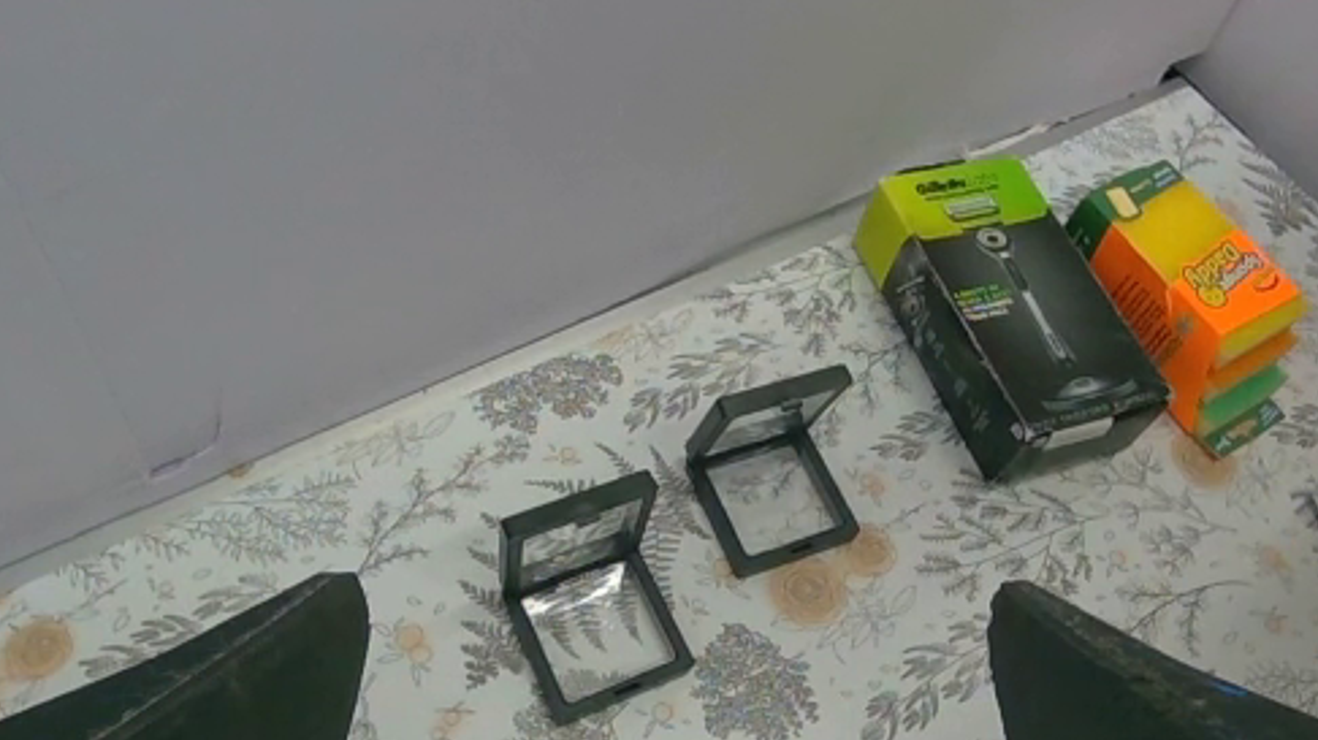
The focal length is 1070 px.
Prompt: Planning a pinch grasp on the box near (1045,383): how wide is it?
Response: 4 inches

